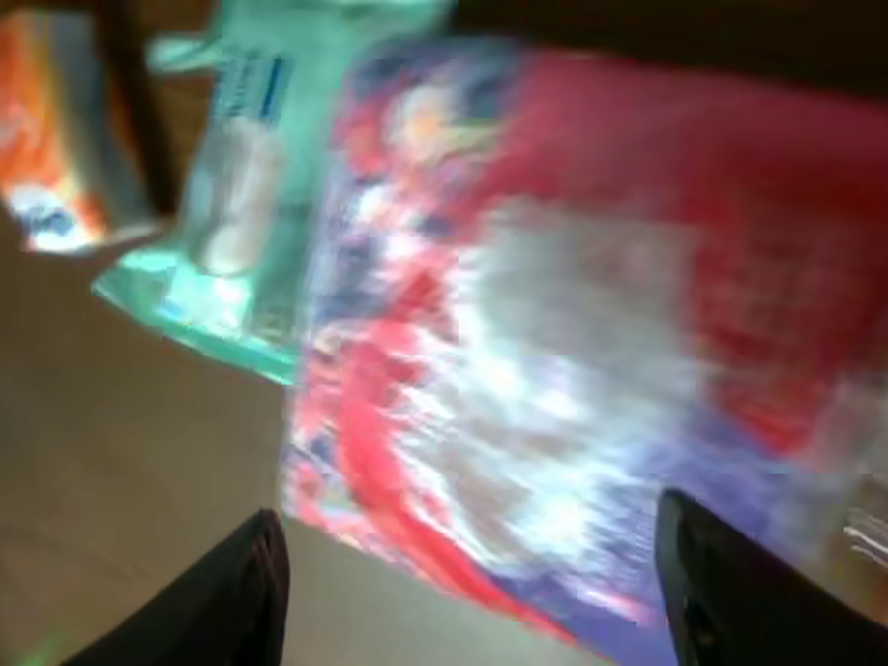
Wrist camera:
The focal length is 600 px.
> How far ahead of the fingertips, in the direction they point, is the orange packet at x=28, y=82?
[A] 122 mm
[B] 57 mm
A
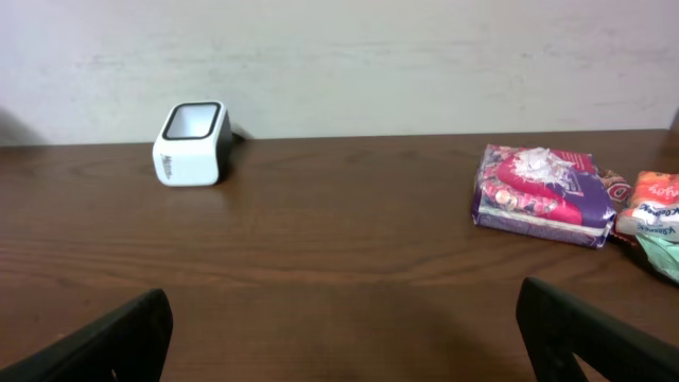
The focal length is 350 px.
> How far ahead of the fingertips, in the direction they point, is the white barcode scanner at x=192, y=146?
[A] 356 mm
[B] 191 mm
A
